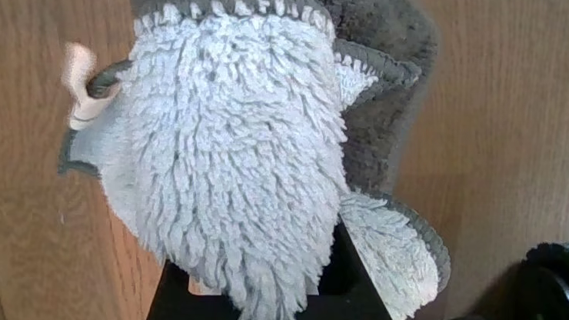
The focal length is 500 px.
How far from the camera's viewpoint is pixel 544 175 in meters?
0.536

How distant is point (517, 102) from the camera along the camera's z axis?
49.7 centimetres

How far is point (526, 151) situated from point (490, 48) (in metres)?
0.115

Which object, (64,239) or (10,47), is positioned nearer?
(10,47)

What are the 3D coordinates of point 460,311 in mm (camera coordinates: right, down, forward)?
(196, 172, 601)

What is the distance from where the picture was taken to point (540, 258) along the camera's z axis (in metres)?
0.521

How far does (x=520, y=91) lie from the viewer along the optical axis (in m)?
0.492

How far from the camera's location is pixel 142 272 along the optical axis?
522mm

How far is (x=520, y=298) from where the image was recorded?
1.799ft

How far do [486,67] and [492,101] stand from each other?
3.4cm

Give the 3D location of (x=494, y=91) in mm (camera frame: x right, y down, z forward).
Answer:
(187, -62, 489)

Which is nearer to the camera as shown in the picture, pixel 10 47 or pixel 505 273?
pixel 10 47

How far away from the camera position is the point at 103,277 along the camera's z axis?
0.516 m

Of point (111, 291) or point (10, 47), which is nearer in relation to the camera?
point (10, 47)

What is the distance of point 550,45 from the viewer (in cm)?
47.8

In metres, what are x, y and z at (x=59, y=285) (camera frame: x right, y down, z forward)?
(-0.243, 0.136, 0.512)

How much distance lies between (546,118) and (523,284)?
6.63 inches

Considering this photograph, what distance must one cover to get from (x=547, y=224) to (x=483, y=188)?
8.8cm

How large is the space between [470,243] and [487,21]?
0.757ft

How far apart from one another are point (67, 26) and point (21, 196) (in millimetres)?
177

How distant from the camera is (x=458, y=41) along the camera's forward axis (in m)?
0.463
